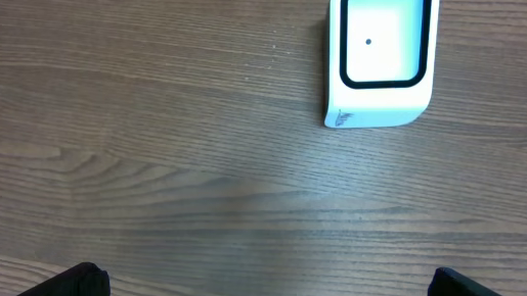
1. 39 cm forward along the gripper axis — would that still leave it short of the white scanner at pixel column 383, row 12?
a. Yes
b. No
b.
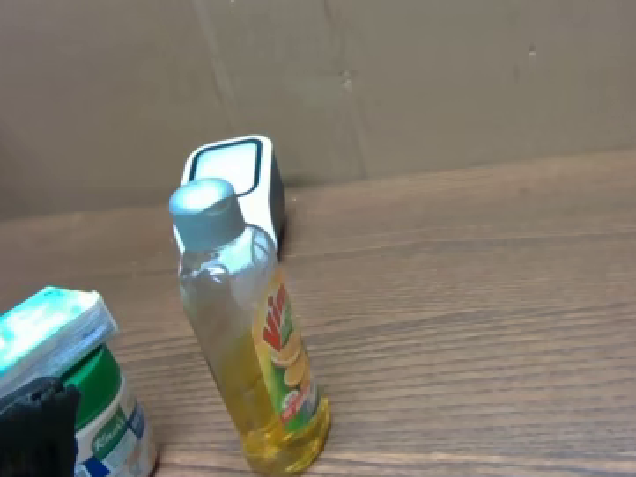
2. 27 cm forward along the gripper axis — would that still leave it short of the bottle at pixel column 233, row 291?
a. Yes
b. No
b.
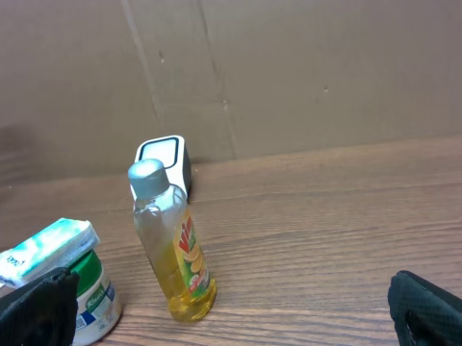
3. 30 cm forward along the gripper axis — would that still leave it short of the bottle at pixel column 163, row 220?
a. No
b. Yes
a.
